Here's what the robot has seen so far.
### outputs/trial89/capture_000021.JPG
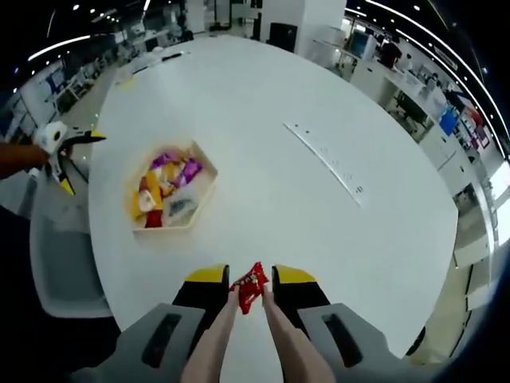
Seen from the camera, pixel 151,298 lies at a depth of 219 millimetres.
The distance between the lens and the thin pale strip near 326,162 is 373 millimetres.
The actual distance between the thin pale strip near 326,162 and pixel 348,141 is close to 136 millimetres.
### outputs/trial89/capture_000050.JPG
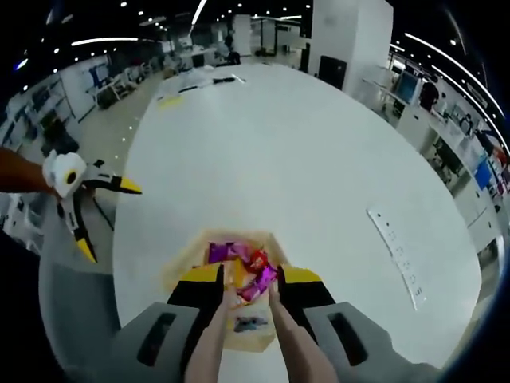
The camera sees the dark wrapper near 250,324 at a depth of 194 millimetres.
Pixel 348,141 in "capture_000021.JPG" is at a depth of 420 millimetres.
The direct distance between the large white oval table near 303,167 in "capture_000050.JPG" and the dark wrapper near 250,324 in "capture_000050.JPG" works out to 362 millimetres.
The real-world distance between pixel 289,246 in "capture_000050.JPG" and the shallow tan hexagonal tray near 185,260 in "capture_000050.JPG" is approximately 190 millimetres.
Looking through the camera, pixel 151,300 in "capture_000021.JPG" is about 217 millimetres away.
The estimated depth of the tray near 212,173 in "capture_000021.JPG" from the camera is 317 millimetres.
